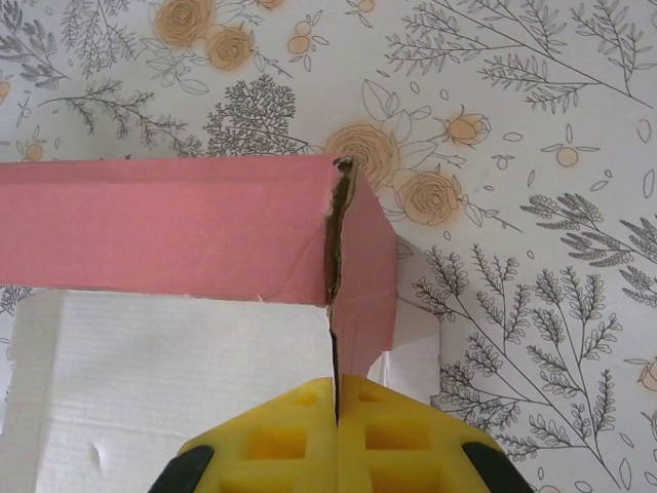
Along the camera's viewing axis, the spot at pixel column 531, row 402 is 6.8 in out.
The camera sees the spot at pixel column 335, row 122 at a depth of 8.4 in.
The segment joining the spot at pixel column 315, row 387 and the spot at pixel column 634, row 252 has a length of 6.4 in.
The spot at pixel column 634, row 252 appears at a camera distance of 6.8 in.
